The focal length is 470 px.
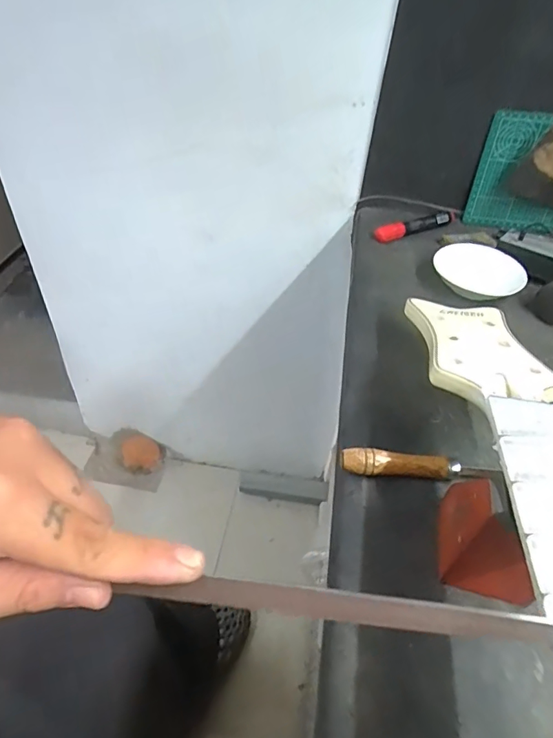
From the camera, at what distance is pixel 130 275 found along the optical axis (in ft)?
3.087

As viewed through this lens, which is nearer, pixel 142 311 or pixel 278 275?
pixel 278 275

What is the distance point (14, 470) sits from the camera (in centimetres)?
18.3

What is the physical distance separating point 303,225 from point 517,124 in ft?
1.054

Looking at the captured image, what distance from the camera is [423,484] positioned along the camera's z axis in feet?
1.225

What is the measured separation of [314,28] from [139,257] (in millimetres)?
507

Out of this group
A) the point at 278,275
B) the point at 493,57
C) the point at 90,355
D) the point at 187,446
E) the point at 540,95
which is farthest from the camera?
the point at 187,446

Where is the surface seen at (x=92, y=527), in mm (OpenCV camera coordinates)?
(-76, 66, 197)

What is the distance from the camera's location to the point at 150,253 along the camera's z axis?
2.923ft

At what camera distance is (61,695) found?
0.390m

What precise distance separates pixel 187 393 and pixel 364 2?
0.805 meters

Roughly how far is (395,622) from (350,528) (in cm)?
15.3

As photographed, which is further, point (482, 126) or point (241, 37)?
point (482, 126)

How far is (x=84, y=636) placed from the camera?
0.435 m

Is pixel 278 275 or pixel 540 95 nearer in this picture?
pixel 540 95

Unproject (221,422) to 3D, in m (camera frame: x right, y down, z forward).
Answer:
(-0.135, 0.131, 1.154)

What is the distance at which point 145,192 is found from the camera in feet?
2.623

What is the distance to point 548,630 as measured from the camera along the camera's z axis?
0.195 metres

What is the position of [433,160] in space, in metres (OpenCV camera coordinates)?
(0.218, -0.290, 0.659)

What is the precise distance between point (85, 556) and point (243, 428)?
96.4 cm

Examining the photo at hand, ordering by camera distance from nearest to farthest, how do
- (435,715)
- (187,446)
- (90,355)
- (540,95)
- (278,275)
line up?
1. (435,715)
2. (540,95)
3. (278,275)
4. (90,355)
5. (187,446)

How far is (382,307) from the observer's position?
0.515 m

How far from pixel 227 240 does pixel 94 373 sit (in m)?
0.480
